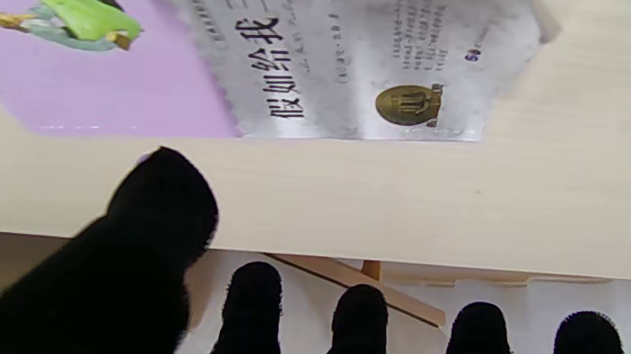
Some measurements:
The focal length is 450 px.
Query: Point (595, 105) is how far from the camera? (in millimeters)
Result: 202 mm
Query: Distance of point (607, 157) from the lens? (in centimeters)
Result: 23.7 cm
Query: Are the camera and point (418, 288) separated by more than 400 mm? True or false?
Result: True
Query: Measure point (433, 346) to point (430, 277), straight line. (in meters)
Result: 0.074 m
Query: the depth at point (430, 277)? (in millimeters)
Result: 493 mm
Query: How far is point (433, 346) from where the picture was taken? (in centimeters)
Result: 45.7 cm
